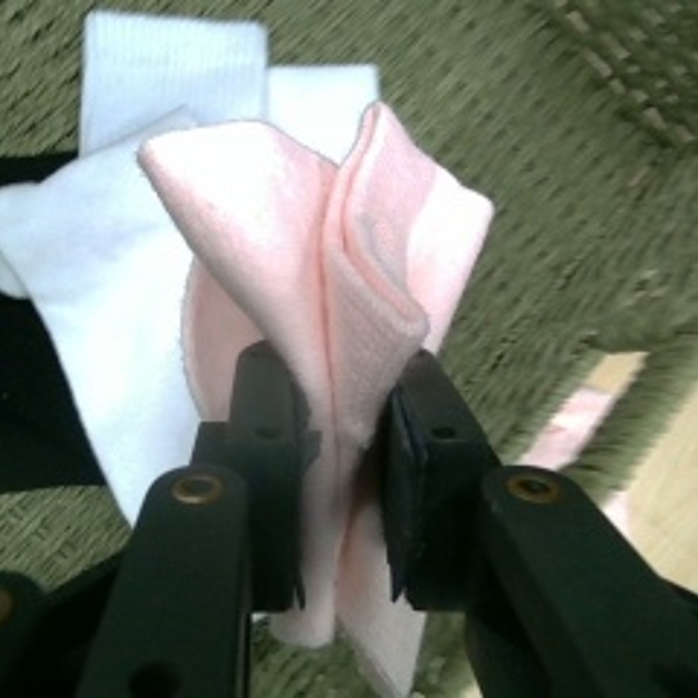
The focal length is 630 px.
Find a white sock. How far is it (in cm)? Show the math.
Pixel: (164, 65)
Opposite edges: (82, 83), (262, 93)
Size in pixels = √((262 − 82)² + (93 − 83)²) = 180 px
Actual size ≈ 6.8 cm
Depth = focal length × actual size / size in pixels = 630 × 6.8 / 180 = 23.8 cm
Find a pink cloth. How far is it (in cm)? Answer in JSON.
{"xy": [335, 248], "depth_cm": 9.6}
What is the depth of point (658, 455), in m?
0.291
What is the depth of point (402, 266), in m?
0.111
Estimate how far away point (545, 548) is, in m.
0.061
